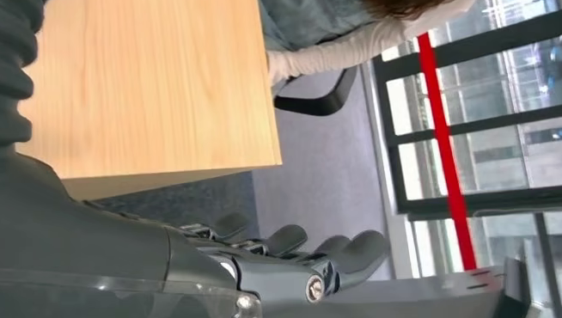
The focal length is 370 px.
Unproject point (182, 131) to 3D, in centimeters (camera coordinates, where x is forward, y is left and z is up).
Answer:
(41.6, 11.0, 3.2)

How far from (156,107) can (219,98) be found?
0.100m

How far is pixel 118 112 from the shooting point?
353mm

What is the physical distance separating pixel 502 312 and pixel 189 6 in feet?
2.656

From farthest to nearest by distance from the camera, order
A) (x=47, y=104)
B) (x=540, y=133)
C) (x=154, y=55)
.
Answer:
(x=540, y=133) > (x=154, y=55) > (x=47, y=104)

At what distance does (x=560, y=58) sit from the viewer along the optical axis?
7.033 feet

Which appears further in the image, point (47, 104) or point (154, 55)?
point (154, 55)

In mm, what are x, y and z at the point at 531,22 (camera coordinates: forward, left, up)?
(2174, -1518, 826)

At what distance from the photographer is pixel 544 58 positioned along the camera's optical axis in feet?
7.182

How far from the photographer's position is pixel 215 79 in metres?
0.472

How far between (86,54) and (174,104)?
102mm

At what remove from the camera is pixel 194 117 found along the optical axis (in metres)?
0.434

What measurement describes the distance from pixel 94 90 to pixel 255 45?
0.282 m

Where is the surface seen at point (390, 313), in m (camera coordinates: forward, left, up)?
(0.915, -0.269, -0.379)

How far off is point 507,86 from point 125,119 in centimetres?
253.8

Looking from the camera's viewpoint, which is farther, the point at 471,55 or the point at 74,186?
the point at 471,55

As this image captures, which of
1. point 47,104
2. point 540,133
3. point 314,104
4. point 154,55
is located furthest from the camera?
point 540,133

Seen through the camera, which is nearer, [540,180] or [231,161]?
[231,161]

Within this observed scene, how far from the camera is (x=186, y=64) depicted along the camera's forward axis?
43.7 centimetres

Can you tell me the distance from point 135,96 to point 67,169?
10.2 cm

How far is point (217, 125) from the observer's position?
464 millimetres

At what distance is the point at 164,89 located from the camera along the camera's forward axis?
1.326 ft

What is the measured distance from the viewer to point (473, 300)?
78.2cm
